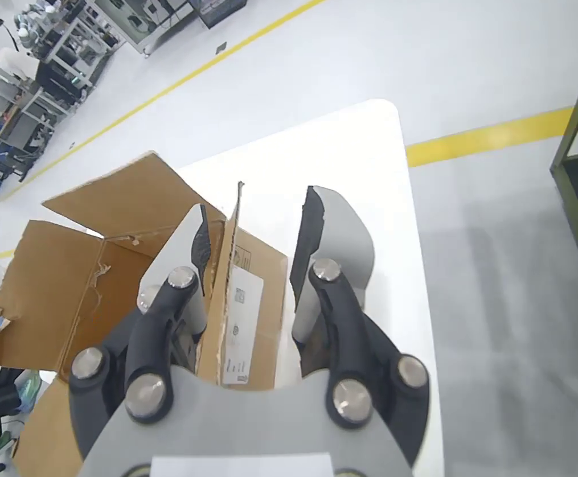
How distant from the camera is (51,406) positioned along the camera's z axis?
347 mm

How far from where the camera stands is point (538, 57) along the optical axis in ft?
3.205

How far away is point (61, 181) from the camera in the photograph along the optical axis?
117.17 inches

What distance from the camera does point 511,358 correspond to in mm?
776

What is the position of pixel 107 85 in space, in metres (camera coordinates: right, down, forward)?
(-2.721, -2.282, 3.521)

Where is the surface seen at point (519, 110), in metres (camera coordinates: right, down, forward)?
(0.813, -0.445, 0.956)

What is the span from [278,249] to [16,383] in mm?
2449

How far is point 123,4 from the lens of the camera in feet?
8.430

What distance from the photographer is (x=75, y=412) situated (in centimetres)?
6.1

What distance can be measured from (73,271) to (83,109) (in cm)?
481.5

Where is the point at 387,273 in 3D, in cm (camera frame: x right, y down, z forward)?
(12.8, 4.6, 38.3)

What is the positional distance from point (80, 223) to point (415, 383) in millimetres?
523

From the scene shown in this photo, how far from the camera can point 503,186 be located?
0.912 m

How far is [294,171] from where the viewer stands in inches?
20.41

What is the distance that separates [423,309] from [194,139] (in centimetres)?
191.1

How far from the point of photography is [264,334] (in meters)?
0.385

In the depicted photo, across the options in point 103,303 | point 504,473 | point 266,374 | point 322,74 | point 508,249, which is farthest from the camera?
point 322,74

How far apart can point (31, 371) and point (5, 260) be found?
7.182 feet

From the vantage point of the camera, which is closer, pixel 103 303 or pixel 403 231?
pixel 403 231

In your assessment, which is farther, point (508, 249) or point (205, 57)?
point (205, 57)

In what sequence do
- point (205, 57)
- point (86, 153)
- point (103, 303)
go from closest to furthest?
point (103, 303) < point (205, 57) < point (86, 153)

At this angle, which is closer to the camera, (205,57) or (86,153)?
(205,57)

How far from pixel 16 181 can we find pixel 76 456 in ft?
20.860
